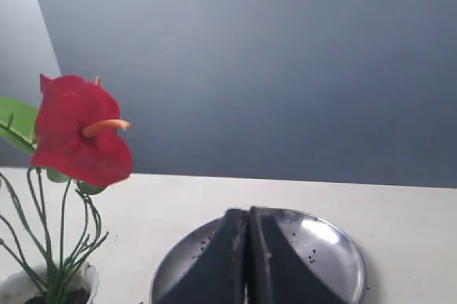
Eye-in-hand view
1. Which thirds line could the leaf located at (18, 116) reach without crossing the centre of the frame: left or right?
left
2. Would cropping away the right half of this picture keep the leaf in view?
yes
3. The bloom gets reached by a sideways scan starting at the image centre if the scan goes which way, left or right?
left
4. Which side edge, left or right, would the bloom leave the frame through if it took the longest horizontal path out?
right
